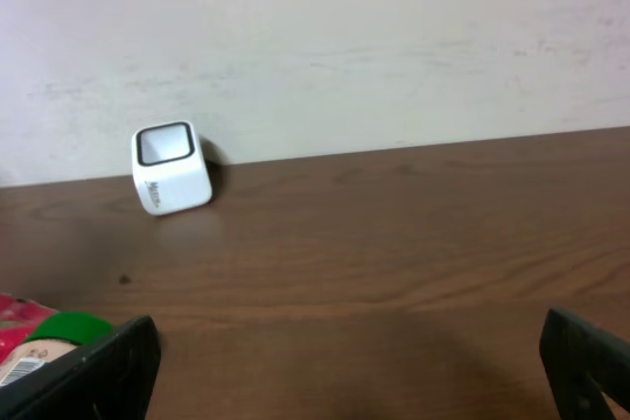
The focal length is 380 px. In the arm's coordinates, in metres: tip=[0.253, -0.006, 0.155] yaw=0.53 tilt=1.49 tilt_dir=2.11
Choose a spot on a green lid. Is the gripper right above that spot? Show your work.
Green lid: at (79, 328)
Spot straight below the gripper: below the picture
Offset right in the picture ≈ -0.188 m
Offset up in the picture ≈ 0.111 m
Picture right, in the arm's axes = (cos(yaw), sin(yaw)) = (cos(0.53), sin(0.53)) = (0.863, 0.506)
Picture up, in the arm's axes = (-sin(yaw), cos(yaw)) = (-0.506, 0.863)
Move = offset right × picture right + offset up × picture up = -0.188 × (0.863, 0.506) + 0.111 × (-0.506, 0.863) = (-0.218, 0.001) m
New position = tip + move = (0.253, -0.006) + (-0.218, 0.001) = (0.035, -0.005) m
Length of the move = √((-0.218)² + 0.001²) = 0.218 m
Lined up (within 0.02 m)? 0.218 ≥ 0.02, so no
